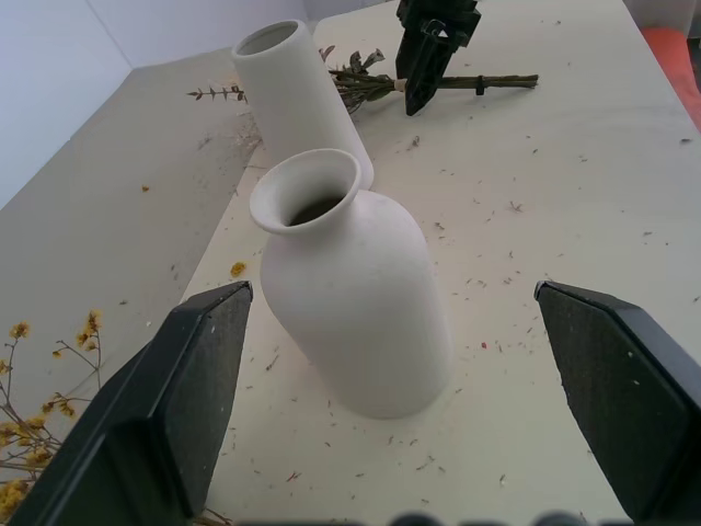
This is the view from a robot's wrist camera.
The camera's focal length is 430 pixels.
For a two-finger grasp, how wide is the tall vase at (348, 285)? 71 mm
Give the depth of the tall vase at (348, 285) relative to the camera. 168 mm
